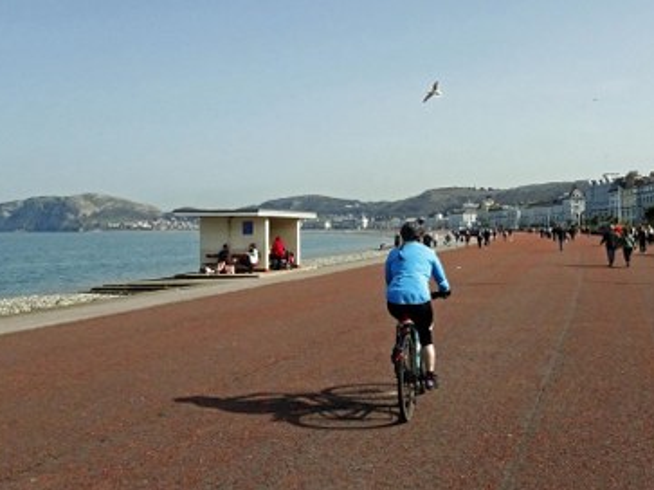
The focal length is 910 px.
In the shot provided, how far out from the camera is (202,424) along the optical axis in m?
7.51

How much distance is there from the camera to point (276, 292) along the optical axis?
23.9 meters

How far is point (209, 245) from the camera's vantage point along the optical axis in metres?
33.4

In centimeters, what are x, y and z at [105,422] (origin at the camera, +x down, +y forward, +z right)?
(147, 768, -183)

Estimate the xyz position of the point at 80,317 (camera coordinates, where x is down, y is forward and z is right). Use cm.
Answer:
(145, 1843, -490)

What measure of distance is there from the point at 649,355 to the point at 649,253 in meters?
39.1

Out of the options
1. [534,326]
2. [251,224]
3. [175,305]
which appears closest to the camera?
[534,326]

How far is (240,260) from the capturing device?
32990 mm

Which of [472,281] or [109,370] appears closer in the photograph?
[109,370]

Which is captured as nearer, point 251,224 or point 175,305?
point 175,305

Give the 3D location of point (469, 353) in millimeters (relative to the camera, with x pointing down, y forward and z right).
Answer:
(1367, 11299, 1784)

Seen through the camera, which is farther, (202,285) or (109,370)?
(202,285)

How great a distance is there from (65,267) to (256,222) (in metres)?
39.2

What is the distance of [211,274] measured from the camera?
32400 mm

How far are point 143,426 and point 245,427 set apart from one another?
2.82 feet

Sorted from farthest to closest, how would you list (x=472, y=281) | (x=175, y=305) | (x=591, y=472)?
(x=472, y=281)
(x=175, y=305)
(x=591, y=472)

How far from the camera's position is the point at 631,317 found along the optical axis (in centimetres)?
1506

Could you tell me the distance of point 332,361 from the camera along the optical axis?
35.4ft

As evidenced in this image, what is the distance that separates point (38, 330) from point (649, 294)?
42.0 ft

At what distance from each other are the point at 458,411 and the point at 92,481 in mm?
3252

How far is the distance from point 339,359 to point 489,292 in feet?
37.8

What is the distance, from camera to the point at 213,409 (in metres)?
8.09

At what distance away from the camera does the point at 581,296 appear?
20.0m
